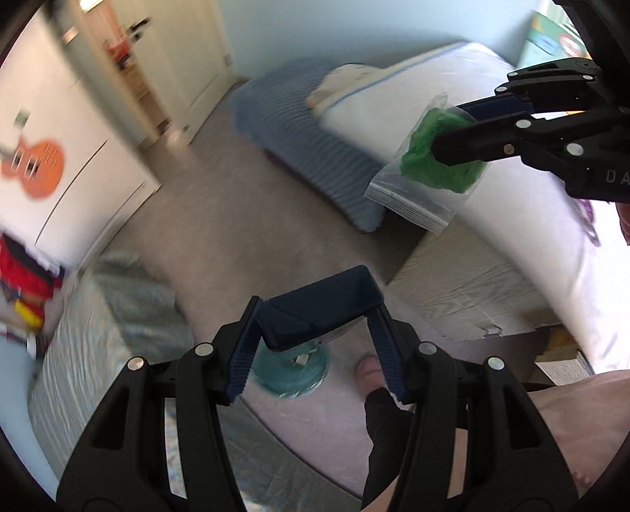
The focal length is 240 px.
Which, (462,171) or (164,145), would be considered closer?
(462,171)

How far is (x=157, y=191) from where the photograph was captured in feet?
4.099

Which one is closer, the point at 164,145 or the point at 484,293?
the point at 484,293

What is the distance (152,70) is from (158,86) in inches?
4.67

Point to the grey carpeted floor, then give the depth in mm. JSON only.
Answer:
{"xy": [221, 236], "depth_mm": 1077}

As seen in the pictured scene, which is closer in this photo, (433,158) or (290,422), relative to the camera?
(433,158)

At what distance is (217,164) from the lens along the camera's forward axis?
4.171ft

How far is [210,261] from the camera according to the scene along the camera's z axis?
103.2 centimetres

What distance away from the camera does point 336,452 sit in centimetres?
68.3

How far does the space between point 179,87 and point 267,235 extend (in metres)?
1.161

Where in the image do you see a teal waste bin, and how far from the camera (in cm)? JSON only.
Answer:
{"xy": [291, 372], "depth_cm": 76.5}

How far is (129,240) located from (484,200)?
1.578 metres

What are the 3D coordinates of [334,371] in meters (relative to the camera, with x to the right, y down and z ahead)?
(0.066, 0.465, 0.819)

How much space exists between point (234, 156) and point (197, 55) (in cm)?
86.9

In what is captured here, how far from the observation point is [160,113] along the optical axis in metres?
1.474

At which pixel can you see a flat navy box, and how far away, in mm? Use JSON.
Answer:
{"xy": [321, 305], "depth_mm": 95}

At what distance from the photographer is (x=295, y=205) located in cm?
110.5

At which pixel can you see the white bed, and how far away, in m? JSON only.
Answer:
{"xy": [524, 221], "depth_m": 0.207}

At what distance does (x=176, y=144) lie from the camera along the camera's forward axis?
1411 millimetres

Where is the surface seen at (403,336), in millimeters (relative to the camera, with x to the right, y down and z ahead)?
(32, 33, 82)

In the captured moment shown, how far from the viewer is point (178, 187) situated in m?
1.237
